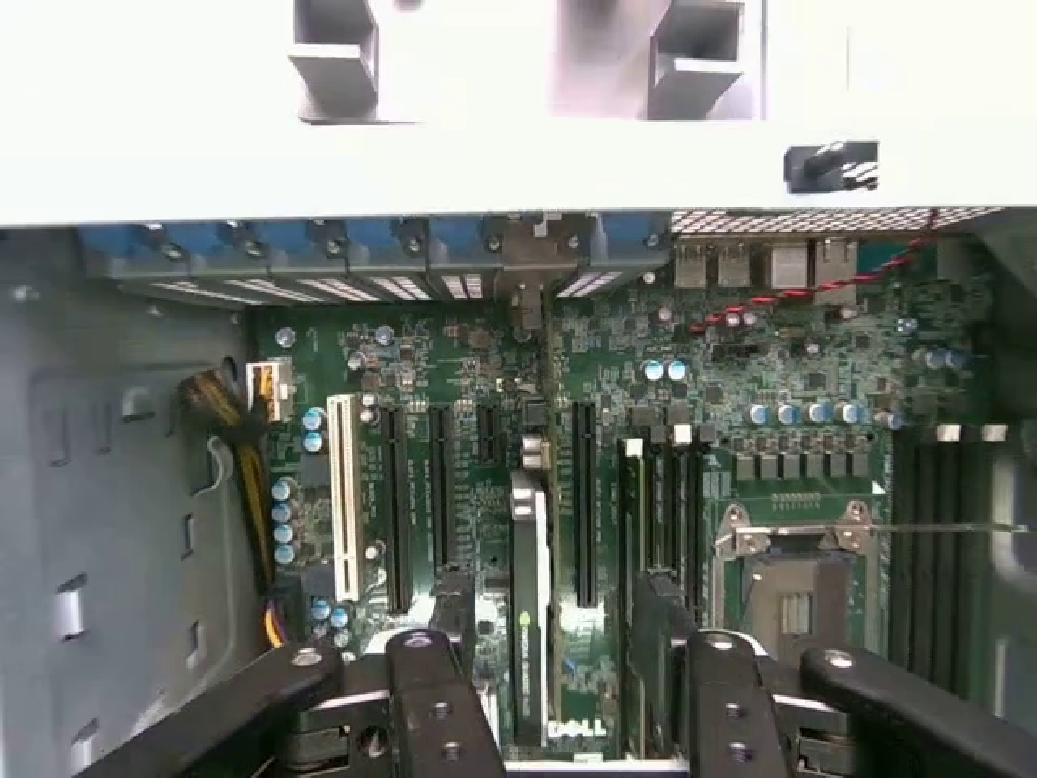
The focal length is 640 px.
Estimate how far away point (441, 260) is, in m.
0.164
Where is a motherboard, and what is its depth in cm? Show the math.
Position in the image: (689, 430)
Opposite edges: (276, 547), (894, 470)
Apparent span = √((894 - 276)² + (547 - 470)²) = 623 px
Physical span ≈ 27.4 cm
Depth = focal length · physical span / apparent span = 640 · 27.4 / 623 = 28.1 cm
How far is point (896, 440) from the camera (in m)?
0.283
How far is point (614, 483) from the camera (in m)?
0.279
